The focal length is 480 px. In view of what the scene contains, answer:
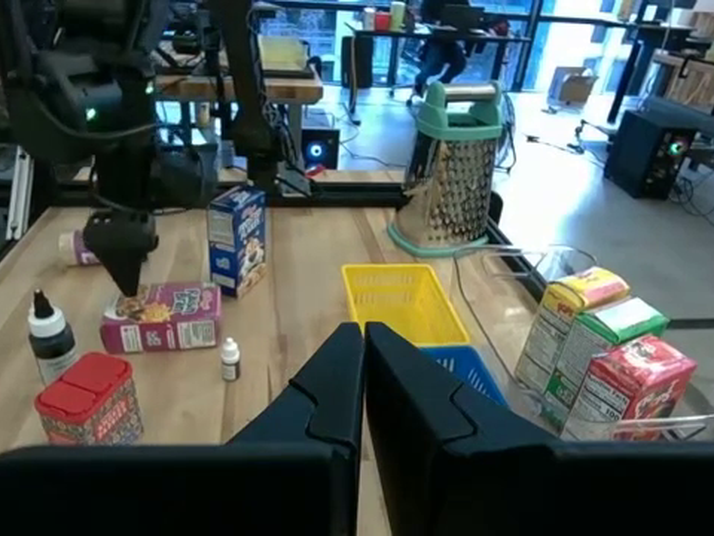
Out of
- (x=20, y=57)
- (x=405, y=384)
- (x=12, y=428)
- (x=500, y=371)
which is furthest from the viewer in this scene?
(x=500, y=371)

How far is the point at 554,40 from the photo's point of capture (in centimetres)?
461.3

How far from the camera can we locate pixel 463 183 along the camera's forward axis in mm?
719

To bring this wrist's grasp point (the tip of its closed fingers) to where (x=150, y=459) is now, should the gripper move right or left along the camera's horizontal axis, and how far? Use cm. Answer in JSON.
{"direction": "left", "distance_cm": 1.8}

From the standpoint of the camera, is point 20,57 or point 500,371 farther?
point 500,371

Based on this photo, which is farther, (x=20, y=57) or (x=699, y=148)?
(x=699, y=148)

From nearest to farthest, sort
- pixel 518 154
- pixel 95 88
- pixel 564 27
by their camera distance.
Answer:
pixel 95 88 < pixel 518 154 < pixel 564 27

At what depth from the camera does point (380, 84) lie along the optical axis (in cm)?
405.6

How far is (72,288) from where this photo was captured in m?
0.589

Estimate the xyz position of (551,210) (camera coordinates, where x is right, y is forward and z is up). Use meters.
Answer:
(1.191, 3.051, 0.353)

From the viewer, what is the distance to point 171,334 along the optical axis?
50.4 centimetres

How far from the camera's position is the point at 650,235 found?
286.0cm

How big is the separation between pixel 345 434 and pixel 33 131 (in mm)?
382

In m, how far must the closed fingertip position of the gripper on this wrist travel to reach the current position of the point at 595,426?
0.354

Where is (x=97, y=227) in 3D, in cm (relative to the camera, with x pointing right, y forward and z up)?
(-21.2, 37.8, 3.3)

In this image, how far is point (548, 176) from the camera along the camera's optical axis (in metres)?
3.574

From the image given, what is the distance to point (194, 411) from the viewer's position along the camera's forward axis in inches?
17.63

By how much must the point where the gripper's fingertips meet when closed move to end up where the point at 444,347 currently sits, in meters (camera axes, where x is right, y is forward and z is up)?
(0.080, 0.365, -0.058)

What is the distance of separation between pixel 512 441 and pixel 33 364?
1.814 feet

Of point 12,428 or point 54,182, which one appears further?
point 54,182

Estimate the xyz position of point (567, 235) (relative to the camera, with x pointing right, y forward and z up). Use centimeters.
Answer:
(116.9, 276.5, 17.8)

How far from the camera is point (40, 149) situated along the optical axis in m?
0.342

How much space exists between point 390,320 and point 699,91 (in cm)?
351.7

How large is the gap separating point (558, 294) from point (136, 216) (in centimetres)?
36.4

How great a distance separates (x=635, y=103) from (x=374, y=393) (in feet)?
13.829

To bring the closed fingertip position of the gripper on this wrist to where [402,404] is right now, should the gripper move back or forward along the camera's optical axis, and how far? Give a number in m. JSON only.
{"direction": "back", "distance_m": 0.038}

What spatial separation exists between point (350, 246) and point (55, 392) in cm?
47.5
